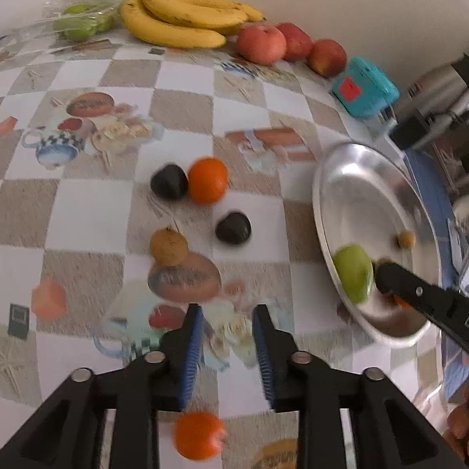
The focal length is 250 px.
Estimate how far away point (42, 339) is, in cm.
12.8
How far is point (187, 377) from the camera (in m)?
0.072
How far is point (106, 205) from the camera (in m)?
0.172
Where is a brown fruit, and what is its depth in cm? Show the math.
Position in the image: (169, 247)
Endpoints: (163, 228), (174, 266)
Size in the image = √((174 − 163)² + (266 − 228)²) = 40 px
Physical size ≈ 2.6 cm
Depth = focal length × physical size ÷ size in the image = 250 × 2.6 ÷ 40 = 16.2 cm
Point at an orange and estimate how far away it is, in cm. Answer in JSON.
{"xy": [198, 435], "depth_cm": 11.6}
